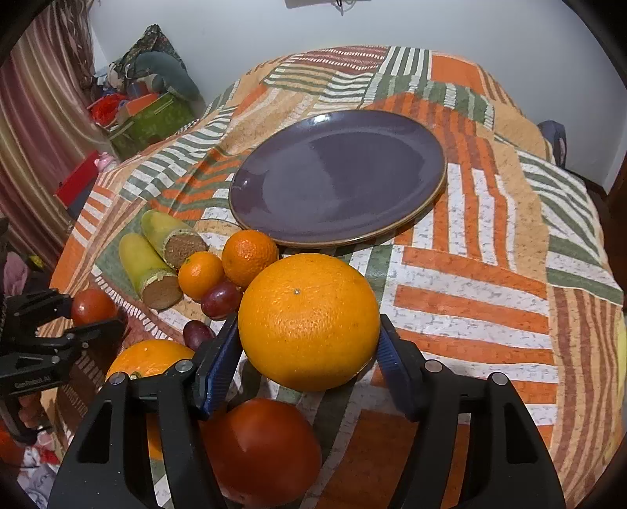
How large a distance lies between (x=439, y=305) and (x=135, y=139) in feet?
5.277

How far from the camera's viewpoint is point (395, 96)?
269 millimetres

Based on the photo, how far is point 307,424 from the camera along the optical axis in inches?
3.20

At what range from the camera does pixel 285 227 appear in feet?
0.554

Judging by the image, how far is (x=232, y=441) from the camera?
65 millimetres

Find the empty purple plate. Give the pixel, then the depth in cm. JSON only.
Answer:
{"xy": [336, 176], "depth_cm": 19.6}

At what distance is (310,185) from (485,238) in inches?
5.63

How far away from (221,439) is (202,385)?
1.01 inches

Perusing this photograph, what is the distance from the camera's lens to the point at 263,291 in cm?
9.5

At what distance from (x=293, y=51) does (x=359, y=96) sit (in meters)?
1.008

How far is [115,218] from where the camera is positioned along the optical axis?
273 mm

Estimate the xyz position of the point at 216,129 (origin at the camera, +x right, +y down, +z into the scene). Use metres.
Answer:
(-0.161, -0.233, 0.365)

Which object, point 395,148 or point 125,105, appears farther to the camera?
point 125,105

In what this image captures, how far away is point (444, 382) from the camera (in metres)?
0.061

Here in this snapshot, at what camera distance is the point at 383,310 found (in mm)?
123

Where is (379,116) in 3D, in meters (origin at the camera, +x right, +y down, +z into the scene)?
(0.077, -0.150, 0.213)

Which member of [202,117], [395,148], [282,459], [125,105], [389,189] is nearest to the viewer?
[282,459]

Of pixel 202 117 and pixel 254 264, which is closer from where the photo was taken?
pixel 254 264
